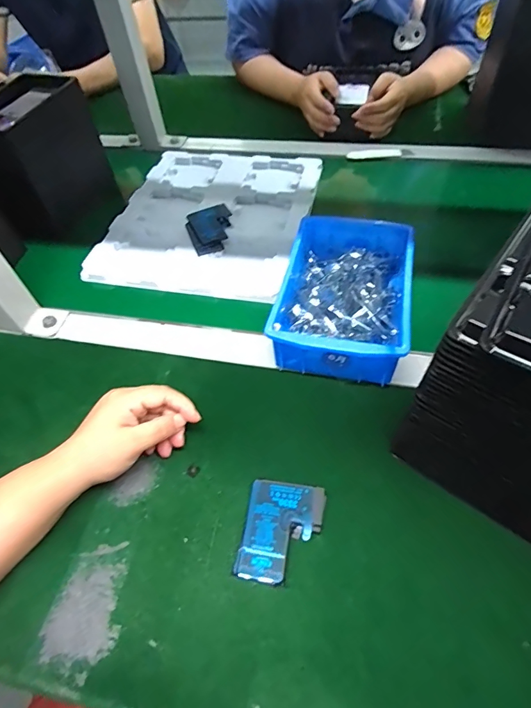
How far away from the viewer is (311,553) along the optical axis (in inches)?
12.81

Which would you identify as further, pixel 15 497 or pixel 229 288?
pixel 229 288

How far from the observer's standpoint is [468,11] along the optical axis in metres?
0.756

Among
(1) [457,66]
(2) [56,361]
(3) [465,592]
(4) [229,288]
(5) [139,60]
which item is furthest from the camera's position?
(1) [457,66]

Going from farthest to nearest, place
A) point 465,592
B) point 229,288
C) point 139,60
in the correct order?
point 139,60 > point 229,288 > point 465,592

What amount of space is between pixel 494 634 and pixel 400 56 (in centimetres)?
94.0

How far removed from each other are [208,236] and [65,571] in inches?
16.42

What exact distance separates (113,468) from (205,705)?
175 mm

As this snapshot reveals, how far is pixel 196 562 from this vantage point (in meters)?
0.329

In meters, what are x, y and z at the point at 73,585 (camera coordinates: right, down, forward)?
(-0.152, 0.183, 0.327)

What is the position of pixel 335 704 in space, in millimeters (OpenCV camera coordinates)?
(46, 230, 271)

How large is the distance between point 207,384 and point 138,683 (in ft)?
0.814

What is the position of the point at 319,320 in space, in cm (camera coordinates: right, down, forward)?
(5.7, -3.5, 42.7)

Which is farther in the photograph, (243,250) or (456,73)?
(456,73)

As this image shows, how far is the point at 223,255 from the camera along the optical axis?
0.556m

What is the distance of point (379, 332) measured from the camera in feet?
1.380

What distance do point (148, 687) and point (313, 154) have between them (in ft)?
2.307

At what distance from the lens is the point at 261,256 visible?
54.8cm

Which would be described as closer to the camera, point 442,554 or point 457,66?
point 442,554

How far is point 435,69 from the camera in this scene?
2.485ft

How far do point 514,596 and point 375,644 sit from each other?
10.6 cm

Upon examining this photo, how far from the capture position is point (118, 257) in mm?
578

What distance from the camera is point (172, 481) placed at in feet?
1.220
